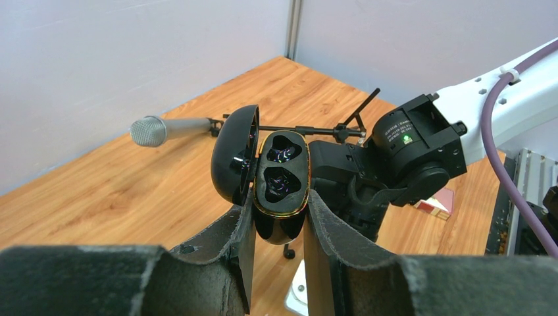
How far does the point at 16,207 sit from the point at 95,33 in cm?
31.7

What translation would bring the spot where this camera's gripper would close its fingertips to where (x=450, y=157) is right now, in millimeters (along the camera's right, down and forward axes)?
(149, -20, 101)

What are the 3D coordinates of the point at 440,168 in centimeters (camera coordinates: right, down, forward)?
(13.8, 0.7, 24.9)

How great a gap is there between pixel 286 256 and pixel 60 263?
17.20 inches

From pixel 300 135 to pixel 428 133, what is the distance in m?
0.17

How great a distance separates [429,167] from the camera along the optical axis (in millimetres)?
249

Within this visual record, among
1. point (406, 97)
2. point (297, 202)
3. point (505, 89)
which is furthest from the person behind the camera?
point (406, 97)

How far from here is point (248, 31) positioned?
78.1 centimetres

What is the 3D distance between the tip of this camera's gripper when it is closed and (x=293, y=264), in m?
0.33

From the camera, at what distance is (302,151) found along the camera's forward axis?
13.0cm

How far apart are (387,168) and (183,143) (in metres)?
0.46

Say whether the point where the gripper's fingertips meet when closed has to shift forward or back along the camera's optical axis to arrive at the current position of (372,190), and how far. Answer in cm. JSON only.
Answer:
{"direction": "forward", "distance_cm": 13.3}

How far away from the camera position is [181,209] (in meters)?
0.49

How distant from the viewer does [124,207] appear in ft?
1.59

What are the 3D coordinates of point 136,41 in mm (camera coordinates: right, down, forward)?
(-283, -229, 541)

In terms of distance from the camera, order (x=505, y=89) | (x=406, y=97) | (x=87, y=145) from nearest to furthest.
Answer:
(x=505, y=89) < (x=87, y=145) < (x=406, y=97)

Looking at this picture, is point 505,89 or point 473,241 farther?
point 473,241

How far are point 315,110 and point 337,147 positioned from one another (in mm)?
469

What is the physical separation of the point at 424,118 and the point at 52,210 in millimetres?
565

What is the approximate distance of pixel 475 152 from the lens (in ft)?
0.83

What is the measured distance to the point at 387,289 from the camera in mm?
42

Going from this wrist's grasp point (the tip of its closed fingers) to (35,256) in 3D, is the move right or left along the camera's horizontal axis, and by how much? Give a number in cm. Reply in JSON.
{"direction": "left", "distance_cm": 2.8}

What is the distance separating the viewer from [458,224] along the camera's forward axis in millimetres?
529

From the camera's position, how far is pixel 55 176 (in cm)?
51.3

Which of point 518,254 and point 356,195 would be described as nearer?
point 356,195

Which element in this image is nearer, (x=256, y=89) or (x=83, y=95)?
(x=83, y=95)

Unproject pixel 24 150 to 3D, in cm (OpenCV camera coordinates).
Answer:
(-44.0, -1.7, 47.5)
